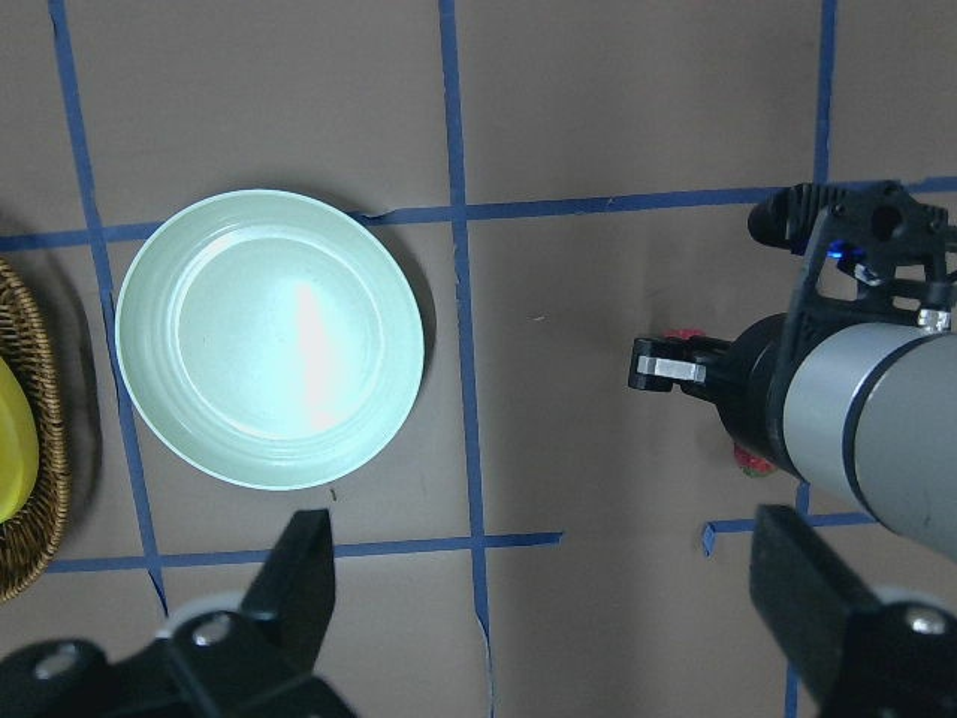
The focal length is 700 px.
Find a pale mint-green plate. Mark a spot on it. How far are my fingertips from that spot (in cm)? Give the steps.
Where the fingertips would meet: at (541, 526), depth ≈ 15.9 cm
Pale mint-green plate: at (271, 350), depth ≈ 47.1 cm
Ahead = object depth - fingertip depth = 47.1 - 15.9 = 31.2 cm
Right of the fingertips ≈ -15.9 cm
Down from the fingertips ≈ -4.2 cm
Total distance = √(ahead² + right² + down²) = √(31.2² + (-15.9)² + (-4.2)²) = 35.3 cm
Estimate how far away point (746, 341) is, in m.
0.312
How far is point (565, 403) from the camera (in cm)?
48.9
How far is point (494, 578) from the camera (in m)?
0.518
